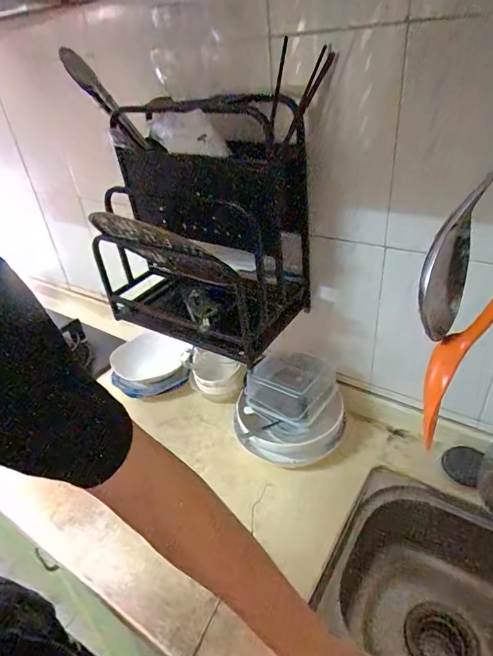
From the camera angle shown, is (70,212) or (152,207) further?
(70,212)

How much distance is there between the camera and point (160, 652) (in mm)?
566

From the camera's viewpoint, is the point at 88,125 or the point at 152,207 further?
the point at 88,125

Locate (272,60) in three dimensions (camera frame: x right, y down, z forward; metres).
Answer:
(0.040, -0.413, 0.636)

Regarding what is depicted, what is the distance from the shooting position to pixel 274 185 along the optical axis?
2.106 ft

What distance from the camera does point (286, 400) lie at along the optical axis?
77.1cm

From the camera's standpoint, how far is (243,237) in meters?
0.720

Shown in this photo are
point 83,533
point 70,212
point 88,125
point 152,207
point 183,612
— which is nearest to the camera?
point 183,612

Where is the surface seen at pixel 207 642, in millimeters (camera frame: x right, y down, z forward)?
(-53, 431, 574)

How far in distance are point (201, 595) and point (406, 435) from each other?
0.470 m

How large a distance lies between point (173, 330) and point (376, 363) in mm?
404

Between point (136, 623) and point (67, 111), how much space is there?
3.373 ft

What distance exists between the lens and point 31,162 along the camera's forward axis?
1110 mm

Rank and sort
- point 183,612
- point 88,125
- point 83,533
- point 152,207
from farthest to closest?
point 88,125
point 152,207
point 83,533
point 183,612

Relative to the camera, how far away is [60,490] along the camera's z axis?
0.765 m

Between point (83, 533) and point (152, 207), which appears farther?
point (152, 207)

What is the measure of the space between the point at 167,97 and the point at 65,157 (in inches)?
19.95

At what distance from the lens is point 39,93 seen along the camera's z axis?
0.970 meters

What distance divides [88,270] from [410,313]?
925mm

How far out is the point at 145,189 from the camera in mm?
773

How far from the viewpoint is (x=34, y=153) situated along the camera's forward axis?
108.9 centimetres

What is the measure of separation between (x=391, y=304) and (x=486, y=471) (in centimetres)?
47.0

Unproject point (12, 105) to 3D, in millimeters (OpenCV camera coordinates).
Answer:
(-582, -553, 1028)
